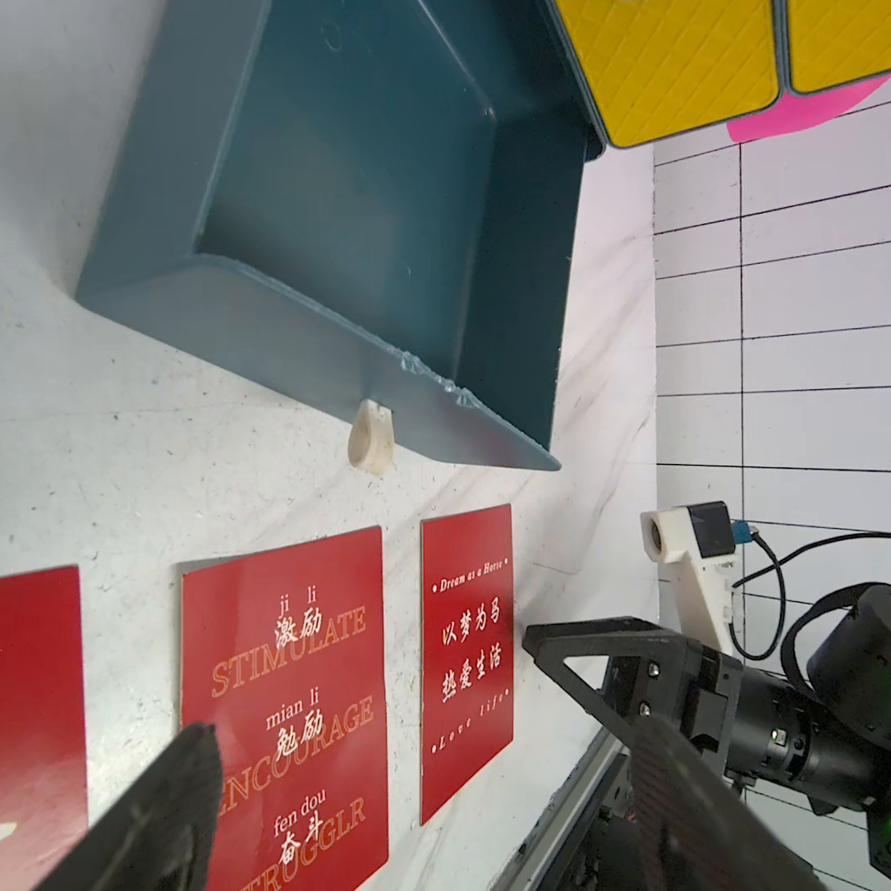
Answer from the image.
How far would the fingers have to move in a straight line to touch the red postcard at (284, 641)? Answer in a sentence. The straight-line distance between the gripper tips and the red postcard at (284, 641) is 12.1 centimeters.
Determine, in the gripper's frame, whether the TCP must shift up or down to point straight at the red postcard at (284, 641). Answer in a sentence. In the gripper's own frame, the vertical direction toward the red postcard at (284, 641) is down.
